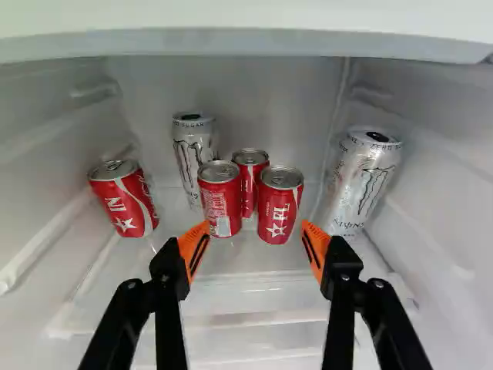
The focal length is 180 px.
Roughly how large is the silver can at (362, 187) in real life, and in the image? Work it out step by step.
Real size ≈ 13.6 cm
Opposite edges: (354, 234), (374, 128)
Apparent size = √((374 − 354)² + (234 − 128)²) = 108 px
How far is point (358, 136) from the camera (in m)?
0.20
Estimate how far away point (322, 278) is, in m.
0.13
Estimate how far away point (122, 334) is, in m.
0.09
